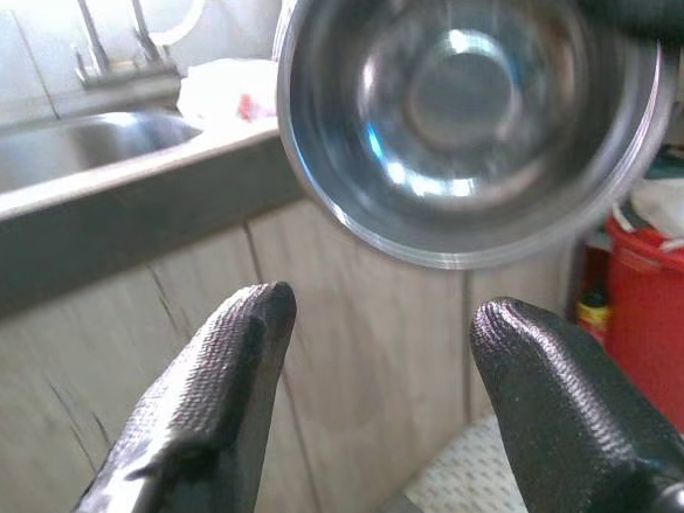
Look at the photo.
Question: For the log: distance between the surface at x=676, y=178 and the surface at x=302, y=248? Report lengths in centimeters. Format: JSON
Answer: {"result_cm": 86.4}

Question: What distance separates the surface at x=482, y=431 from the camera? Report lengths in centimeters. Format: JSON
Answer: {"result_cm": 107.2}

Question: Which one is more in the foreground, the surface at x=220, y=374 or the surface at x=496, y=89? Format: JSON
Answer: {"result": "surface at x=220, y=374"}

